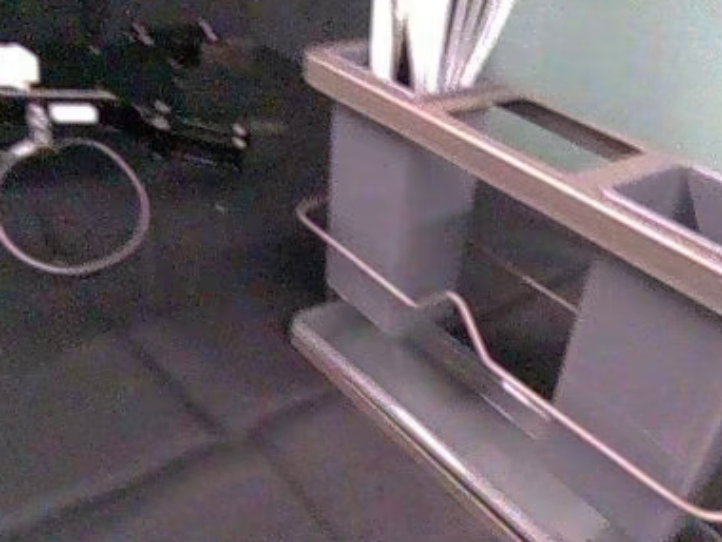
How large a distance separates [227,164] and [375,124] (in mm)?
127

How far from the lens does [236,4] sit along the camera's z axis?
86.6cm

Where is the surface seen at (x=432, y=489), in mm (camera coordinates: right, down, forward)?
(32, 99, 335)

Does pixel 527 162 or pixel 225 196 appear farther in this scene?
pixel 225 196

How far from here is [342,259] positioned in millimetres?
366

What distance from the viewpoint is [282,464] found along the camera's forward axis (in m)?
0.34

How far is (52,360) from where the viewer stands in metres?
0.40

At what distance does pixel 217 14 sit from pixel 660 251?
75.2 centimetres

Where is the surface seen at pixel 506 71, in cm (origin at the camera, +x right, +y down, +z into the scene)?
(18.5, -25.3, 95.3)

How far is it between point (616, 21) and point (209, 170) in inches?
19.73

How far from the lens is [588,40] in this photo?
850 mm

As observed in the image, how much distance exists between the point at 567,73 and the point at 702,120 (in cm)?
17.7

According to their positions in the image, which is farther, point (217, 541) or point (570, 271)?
point (570, 271)

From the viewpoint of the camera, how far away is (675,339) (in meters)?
0.23

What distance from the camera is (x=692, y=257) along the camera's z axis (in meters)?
0.21

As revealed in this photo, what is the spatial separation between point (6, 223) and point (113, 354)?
0.526 ft

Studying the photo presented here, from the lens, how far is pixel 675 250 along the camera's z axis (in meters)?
0.21

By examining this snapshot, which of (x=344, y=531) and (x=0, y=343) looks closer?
(x=344, y=531)

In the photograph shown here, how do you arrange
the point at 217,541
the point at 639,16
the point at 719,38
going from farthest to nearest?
the point at 639,16
the point at 719,38
the point at 217,541

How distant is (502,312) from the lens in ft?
1.48

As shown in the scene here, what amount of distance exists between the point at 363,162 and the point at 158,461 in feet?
0.54

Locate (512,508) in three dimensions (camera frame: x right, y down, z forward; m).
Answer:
(0.064, 0.100, 0.311)

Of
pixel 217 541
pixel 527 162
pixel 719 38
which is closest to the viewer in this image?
pixel 527 162
